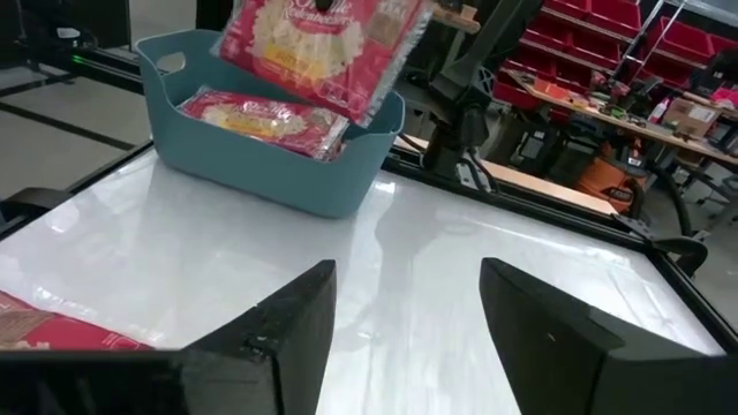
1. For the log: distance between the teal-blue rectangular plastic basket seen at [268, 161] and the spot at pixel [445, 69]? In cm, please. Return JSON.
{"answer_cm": 27.3}
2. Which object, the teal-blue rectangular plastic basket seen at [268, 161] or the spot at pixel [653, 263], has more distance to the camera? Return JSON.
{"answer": "spot at pixel [653, 263]"}
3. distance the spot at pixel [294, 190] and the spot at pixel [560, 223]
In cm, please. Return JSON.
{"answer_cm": 40.8}
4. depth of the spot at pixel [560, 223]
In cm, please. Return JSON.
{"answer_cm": 56.1}
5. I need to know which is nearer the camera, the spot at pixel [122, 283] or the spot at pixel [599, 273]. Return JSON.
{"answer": "spot at pixel [122, 283]"}
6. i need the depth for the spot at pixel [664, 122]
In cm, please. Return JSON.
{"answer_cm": 277.4}
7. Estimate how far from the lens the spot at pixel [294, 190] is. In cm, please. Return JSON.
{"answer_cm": 38.4}
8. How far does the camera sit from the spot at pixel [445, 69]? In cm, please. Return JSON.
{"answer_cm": 49.2}
